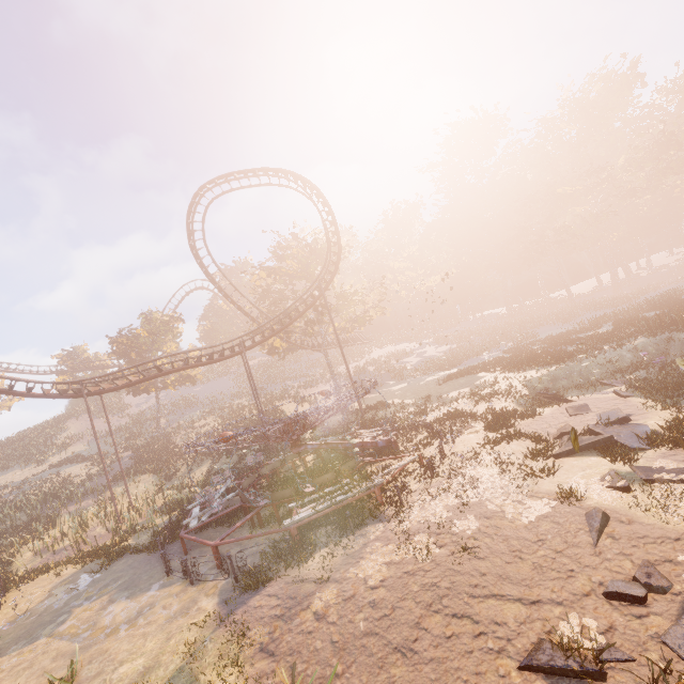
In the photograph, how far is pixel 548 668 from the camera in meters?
5.32

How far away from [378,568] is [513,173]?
228 feet

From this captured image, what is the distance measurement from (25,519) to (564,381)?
41.0 metres

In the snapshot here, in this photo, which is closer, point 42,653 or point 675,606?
point 675,606

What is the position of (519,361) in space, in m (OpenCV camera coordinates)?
(13.93, 1.55, 26.77)

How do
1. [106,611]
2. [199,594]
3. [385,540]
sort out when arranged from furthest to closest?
[106,611] > [199,594] > [385,540]

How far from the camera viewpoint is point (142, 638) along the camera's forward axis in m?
9.30

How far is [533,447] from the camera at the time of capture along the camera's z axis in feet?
44.1

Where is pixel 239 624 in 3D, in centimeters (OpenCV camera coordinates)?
(-252, 697, 844)

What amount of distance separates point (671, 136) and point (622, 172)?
6.26 meters

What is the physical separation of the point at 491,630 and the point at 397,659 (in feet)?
6.10

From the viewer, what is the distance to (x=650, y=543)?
721cm

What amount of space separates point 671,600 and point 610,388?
14713 millimetres

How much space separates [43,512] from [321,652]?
32.0 metres

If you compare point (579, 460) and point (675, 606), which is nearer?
point (675, 606)

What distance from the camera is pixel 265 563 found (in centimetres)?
1067

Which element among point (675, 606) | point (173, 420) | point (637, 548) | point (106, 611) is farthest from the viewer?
point (173, 420)

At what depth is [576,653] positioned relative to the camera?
18.1 ft

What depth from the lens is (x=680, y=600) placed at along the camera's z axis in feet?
19.1

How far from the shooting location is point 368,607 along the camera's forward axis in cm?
762

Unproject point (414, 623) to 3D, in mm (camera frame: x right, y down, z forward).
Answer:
(1473, 5751, 6984)

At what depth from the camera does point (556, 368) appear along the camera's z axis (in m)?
21.4

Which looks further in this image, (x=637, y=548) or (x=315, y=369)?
(x=315, y=369)
